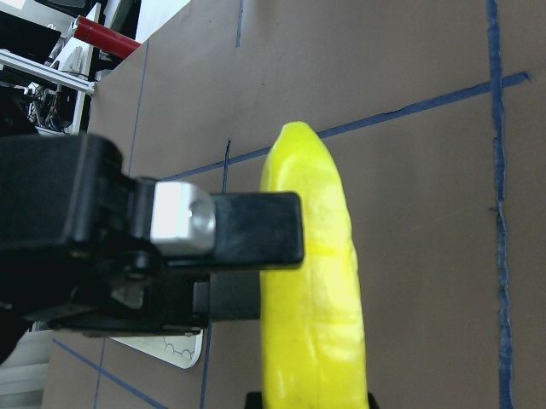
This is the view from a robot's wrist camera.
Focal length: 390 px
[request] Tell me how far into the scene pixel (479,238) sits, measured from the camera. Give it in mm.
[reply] 328 millimeters
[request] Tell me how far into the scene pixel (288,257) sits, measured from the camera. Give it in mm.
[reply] 122 millimeters
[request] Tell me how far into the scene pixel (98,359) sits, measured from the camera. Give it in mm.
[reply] 869 millimeters
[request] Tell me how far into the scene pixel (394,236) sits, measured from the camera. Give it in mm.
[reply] 388 millimeters
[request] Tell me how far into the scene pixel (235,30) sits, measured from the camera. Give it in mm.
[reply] 687 millimeters
